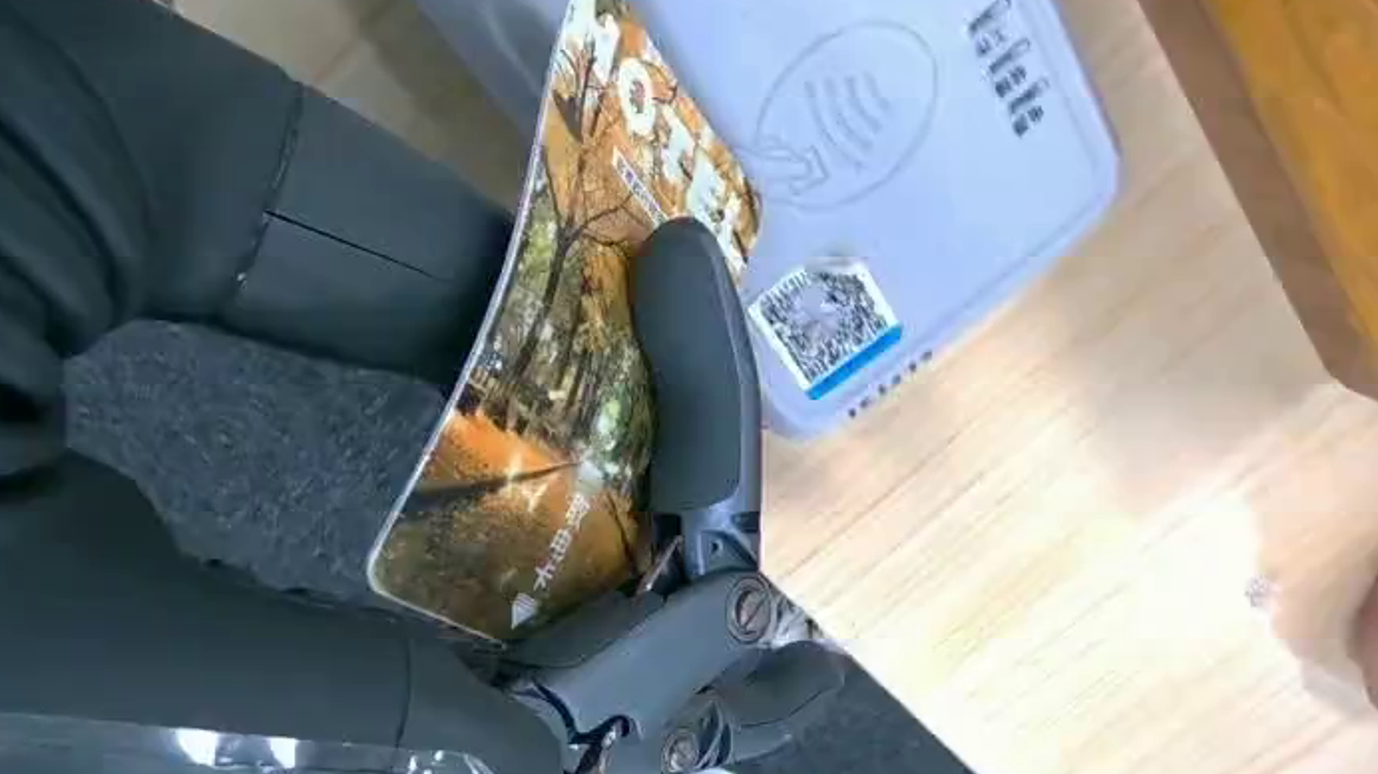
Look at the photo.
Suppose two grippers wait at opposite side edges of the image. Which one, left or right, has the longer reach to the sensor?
Left.
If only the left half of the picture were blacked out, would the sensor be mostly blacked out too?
No.
